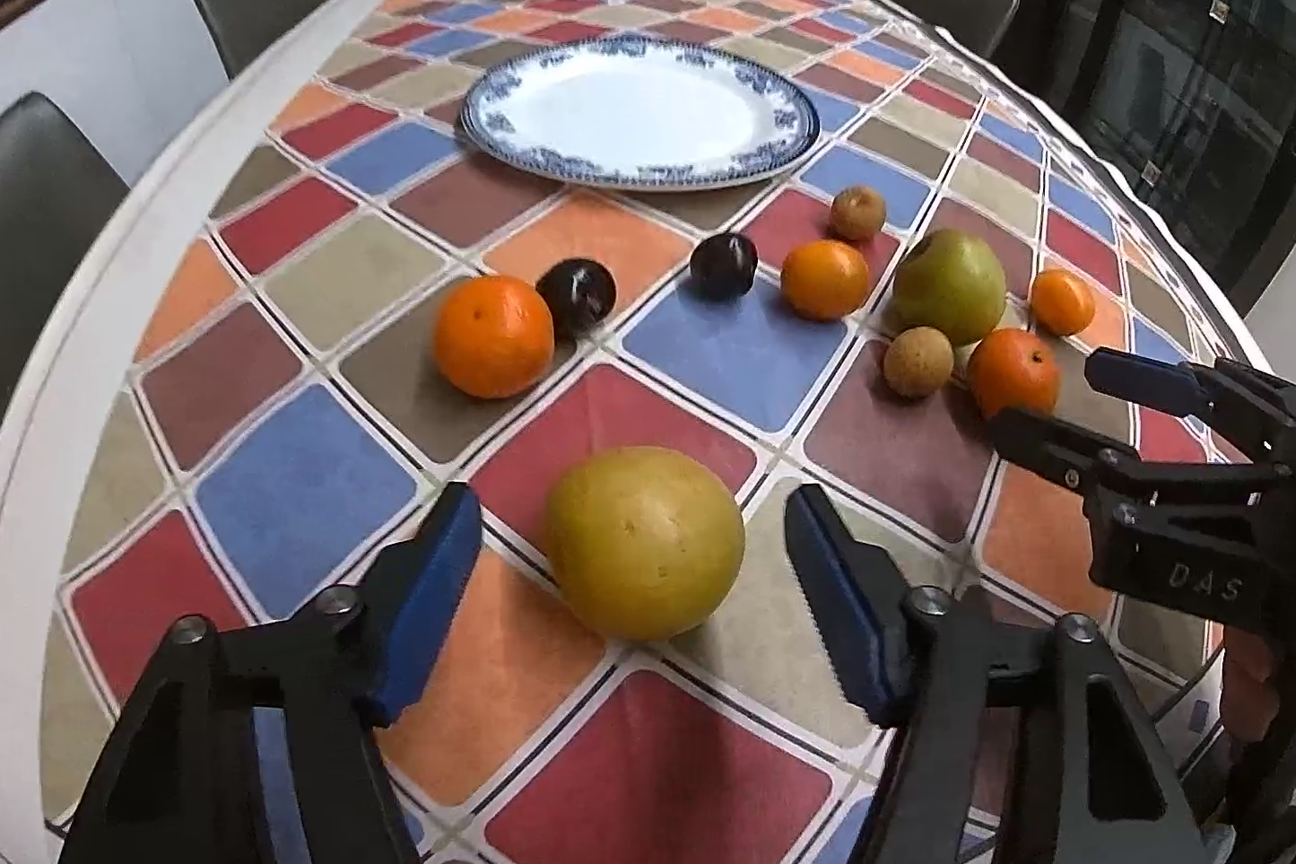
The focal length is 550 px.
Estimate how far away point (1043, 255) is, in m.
0.262
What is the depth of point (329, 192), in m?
0.262
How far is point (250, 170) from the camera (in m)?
0.280
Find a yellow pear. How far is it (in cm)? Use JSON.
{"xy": [646, 542], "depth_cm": 11.1}
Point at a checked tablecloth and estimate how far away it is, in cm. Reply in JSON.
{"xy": [684, 800], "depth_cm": 10.5}
